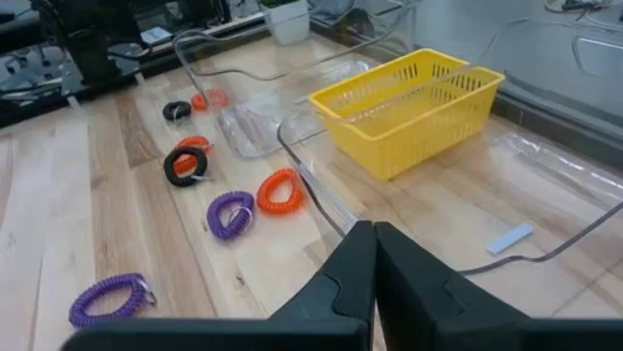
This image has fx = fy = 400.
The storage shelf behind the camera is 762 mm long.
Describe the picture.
A dark gripper is over a wooden table with purple, orange and black coiled bands, a yellow plastic basket, clear plastic bags and a grey cable.
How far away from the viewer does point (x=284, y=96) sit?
0.541 m
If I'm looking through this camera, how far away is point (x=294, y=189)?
0.372 m
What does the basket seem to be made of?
Yellow plastic
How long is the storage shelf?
The storage shelf is 762 mm long.
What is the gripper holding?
The gripper doesn't appear to be holding anything.
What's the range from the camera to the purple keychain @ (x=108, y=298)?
0.319 m
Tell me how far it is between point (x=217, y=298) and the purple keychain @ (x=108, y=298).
0.091 m
